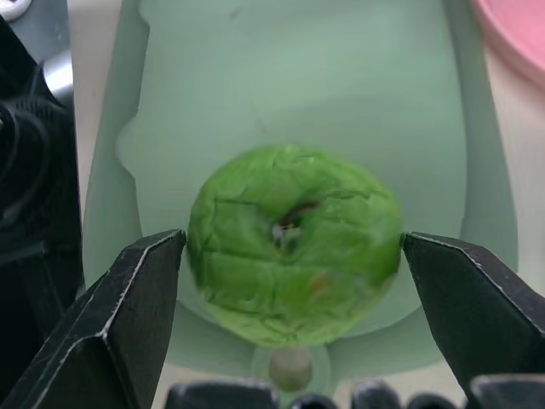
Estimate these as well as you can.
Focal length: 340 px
Quick check: how far is the point at (x=532, y=180) from the apple at (x=294, y=244)? (Unit: centimeters) Format: JSON
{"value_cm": 14.5}

The apple at (x=294, y=244) is how far from the camera? (Unit: centimeters) Format: JSON
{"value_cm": 8.4}

Let me check the distance from the point at (x=447, y=335) to the point at (x=98, y=60). (Unit: centimeters) Format: JSON
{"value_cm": 22.2}

How far does the camera sit from the point at (x=302, y=254)? (Unit: centimeters) Format: JSON
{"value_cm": 8.3}

How far is the point at (x=447, y=335) from where the picture was taken? (Unit: centimeters) Format: JSON
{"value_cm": 7.8}

